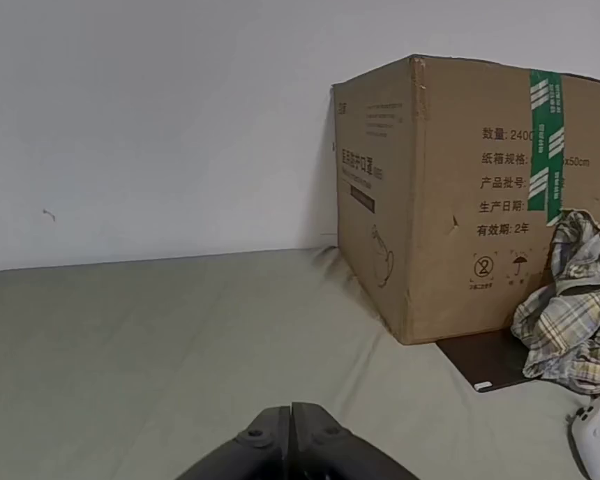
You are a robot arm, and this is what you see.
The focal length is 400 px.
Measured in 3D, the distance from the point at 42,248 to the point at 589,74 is 2.076m.
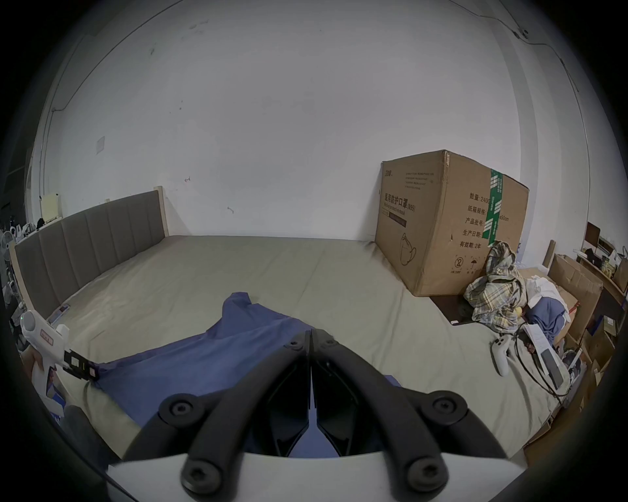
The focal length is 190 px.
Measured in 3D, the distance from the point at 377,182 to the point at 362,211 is 0.196m.
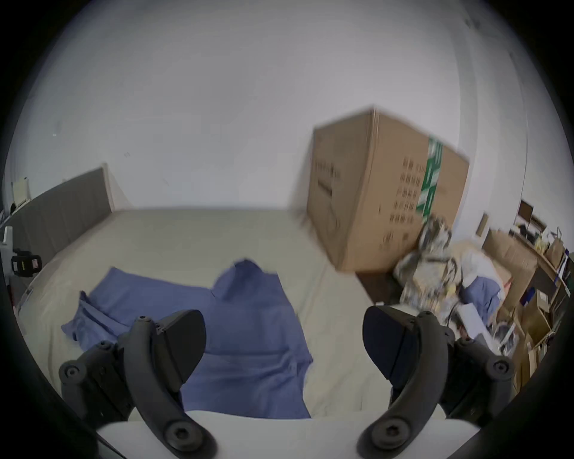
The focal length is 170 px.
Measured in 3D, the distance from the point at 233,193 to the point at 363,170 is 0.773m.
